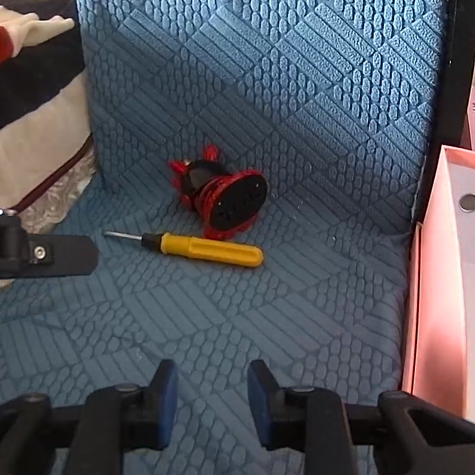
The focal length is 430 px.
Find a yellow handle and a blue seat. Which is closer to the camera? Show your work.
Yellow handle: at (195, 248), depth: about 39.9 cm
Blue seat: at (310, 46), depth: about 33.4 cm
Depths: 33.4 < 39.9
Answer: blue seat
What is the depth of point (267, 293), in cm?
37.0
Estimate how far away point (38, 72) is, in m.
0.40
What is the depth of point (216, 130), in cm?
43.1
